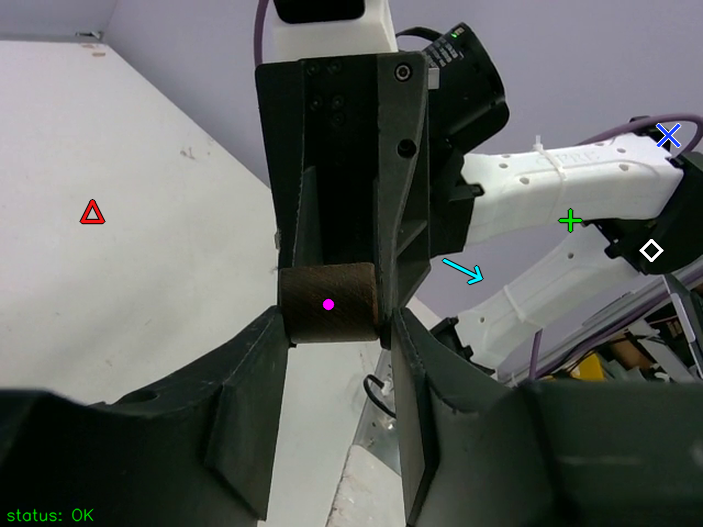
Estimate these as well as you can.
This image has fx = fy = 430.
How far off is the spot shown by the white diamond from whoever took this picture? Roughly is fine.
41 centimetres
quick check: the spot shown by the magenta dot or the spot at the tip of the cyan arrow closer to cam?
The spot shown by the magenta dot
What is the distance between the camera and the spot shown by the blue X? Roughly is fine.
40 centimetres
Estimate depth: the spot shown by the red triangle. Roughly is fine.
51 centimetres
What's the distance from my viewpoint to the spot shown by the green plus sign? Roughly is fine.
39 centimetres
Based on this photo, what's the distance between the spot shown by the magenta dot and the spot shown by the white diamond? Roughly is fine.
40 centimetres
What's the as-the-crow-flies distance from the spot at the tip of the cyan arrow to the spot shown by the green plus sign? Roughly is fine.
43 centimetres
